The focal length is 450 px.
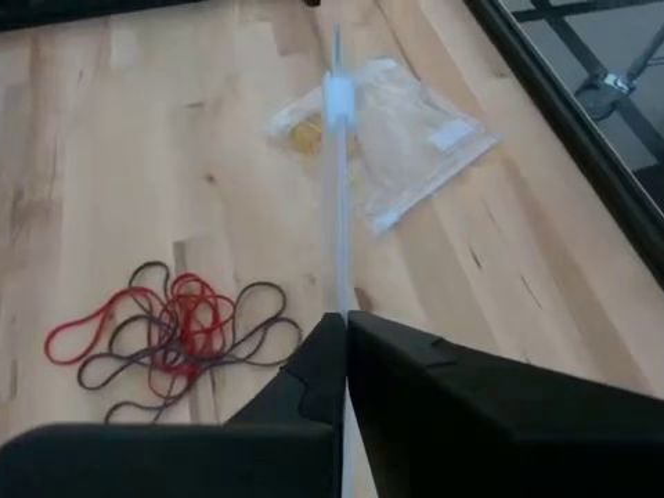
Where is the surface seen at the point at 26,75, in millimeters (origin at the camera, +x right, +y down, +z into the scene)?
(-321, -183, 446)

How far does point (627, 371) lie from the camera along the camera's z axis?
320 mm

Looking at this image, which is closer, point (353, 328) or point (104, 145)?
point (353, 328)

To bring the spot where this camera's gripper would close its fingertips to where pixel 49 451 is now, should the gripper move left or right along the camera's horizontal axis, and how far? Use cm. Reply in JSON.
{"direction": "left", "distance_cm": 2.5}

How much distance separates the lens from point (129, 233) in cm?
35.6

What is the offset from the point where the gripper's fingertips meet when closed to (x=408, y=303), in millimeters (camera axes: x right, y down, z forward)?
(53, 21, 228)

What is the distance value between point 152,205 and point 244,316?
0.432 feet

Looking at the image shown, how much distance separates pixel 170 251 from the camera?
13.77 inches

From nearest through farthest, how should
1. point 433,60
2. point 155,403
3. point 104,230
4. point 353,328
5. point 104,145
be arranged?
point 353,328, point 155,403, point 104,230, point 104,145, point 433,60

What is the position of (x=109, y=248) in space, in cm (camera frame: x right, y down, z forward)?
(-18.0, -0.1, 34.9)

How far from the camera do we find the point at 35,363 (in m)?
0.300

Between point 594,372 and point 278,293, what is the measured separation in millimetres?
227

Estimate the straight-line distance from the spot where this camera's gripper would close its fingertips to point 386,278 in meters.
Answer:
0.241

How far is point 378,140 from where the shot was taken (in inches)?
16.40

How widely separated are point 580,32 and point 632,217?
1.669 meters

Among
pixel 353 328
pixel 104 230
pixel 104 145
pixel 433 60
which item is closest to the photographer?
pixel 353 328

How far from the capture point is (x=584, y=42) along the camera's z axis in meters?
1.665

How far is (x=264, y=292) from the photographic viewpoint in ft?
1.102

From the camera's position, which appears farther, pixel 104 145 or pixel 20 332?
pixel 104 145

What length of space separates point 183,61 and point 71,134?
14.0 centimetres

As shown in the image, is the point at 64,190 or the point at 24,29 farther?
the point at 24,29

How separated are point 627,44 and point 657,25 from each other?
0.185m

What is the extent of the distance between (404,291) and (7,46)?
0.504 m

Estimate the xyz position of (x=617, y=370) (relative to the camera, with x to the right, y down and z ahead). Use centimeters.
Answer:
(19.6, 8.4, 32.0)

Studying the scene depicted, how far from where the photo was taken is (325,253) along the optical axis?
0.355 meters

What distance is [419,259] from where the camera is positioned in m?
0.357

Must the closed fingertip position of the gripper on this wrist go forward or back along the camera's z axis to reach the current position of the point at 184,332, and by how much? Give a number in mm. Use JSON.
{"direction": "forward", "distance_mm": 204}
